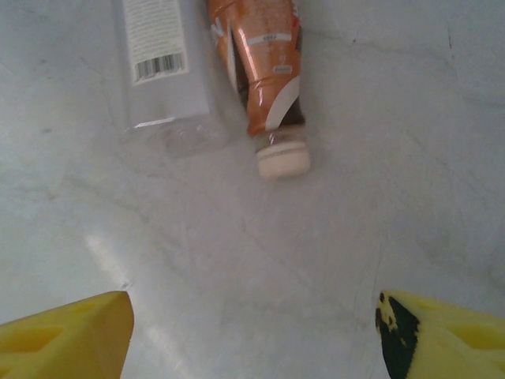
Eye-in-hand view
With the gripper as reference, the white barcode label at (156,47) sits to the left.
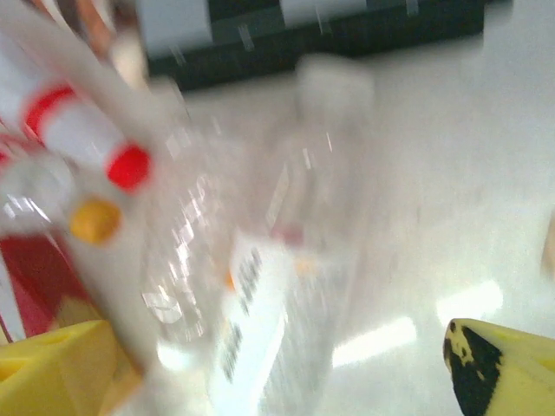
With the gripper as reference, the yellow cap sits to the left.
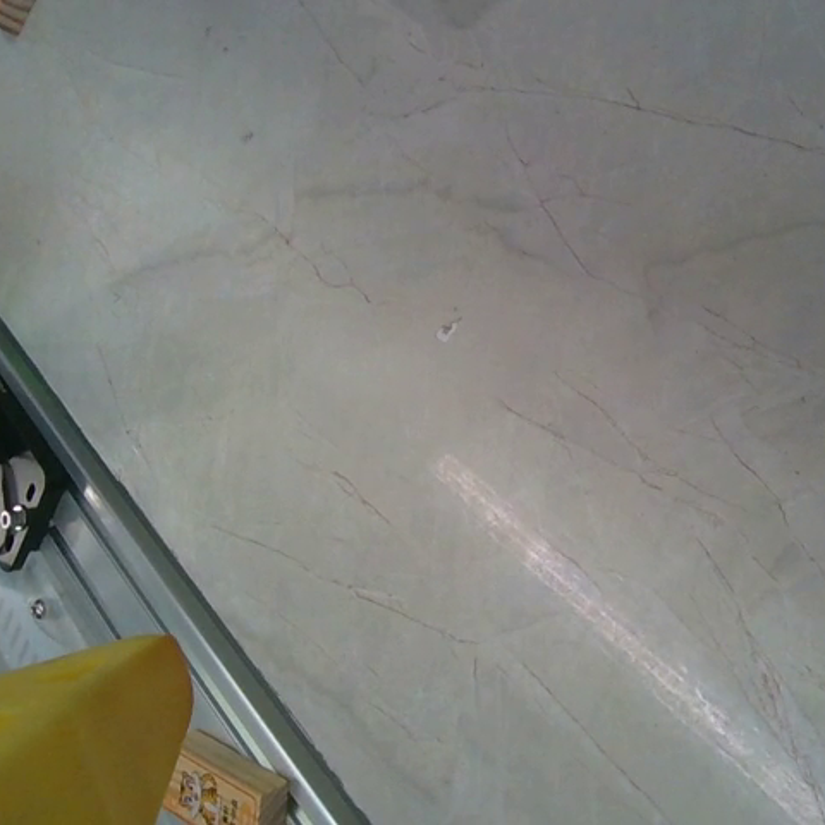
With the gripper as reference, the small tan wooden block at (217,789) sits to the left.
